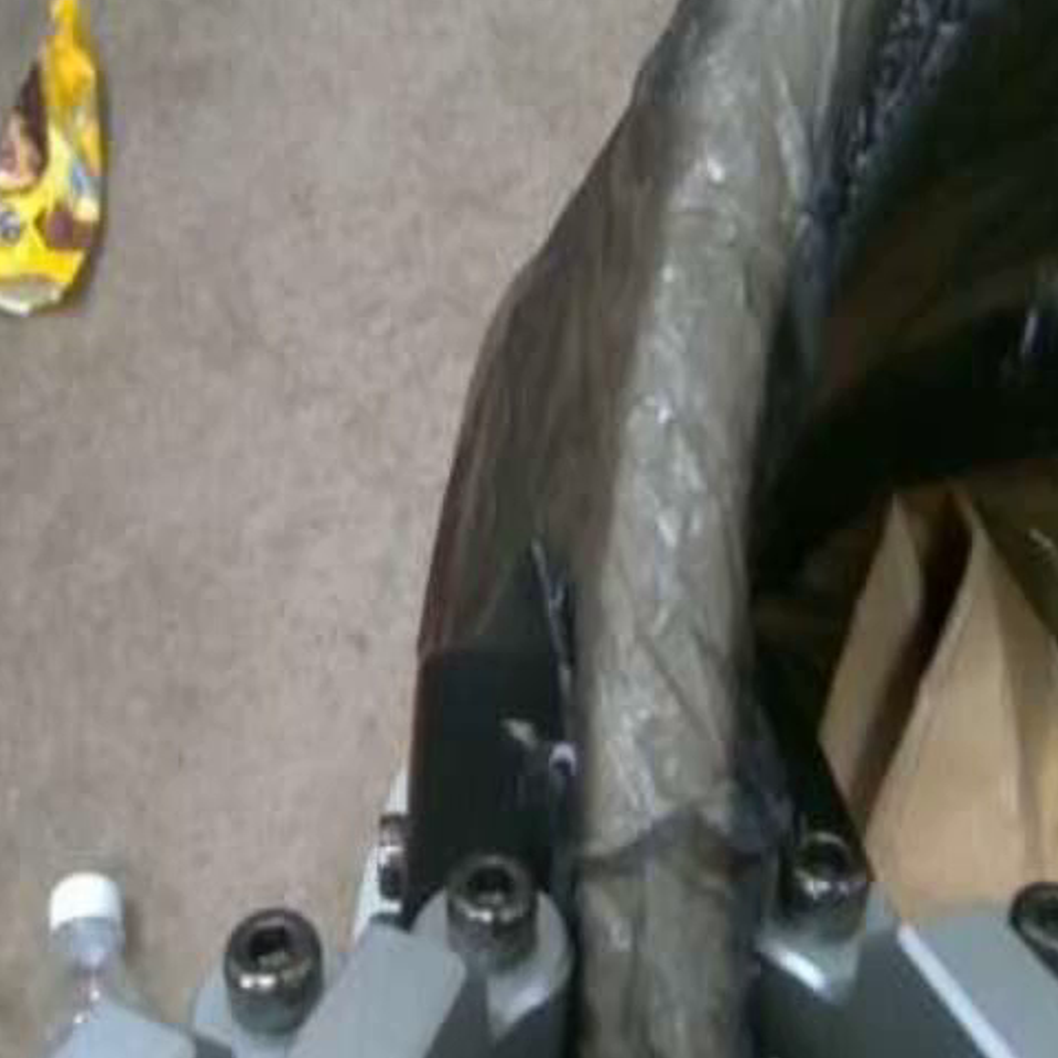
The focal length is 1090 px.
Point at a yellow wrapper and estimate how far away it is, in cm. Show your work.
Location: (42, 212)
Edge pixels: (3, 147), (102, 158)
Apparent size = sqrt((102 - 3)**2 + (158 - 147)**2) = 100 px
True size ~ 6.2 cm
Depth = focal length * true size / apparent size = 1090 * 6.2 / 100 = 67.6 cm
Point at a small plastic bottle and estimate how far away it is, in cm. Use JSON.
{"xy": [87, 911], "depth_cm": 50.3}
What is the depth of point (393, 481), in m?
0.627
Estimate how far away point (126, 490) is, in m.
0.627
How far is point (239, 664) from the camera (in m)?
0.579
